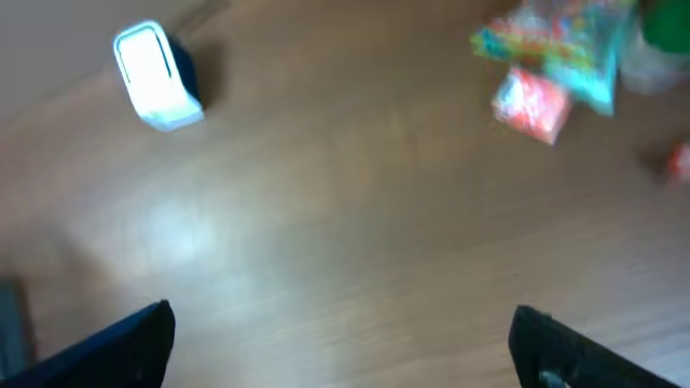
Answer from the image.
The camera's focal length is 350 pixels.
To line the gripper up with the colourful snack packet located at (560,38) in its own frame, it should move 238mm to the right and 68mm up.
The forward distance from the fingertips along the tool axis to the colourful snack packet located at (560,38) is 348mm.
